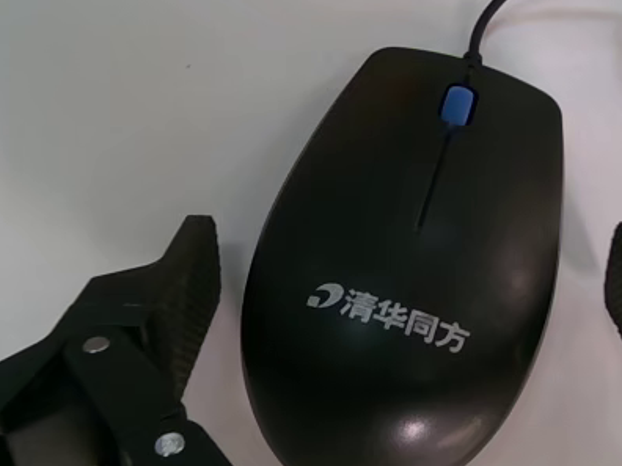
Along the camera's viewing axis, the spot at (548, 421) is 0.165 m out.
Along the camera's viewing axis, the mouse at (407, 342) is 0.126 m out.
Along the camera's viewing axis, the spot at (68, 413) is 0.105 m out.
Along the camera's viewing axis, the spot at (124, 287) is 0.124 m out.
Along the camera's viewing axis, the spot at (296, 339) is 0.130 m out.
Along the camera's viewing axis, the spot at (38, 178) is 0.190 m out.
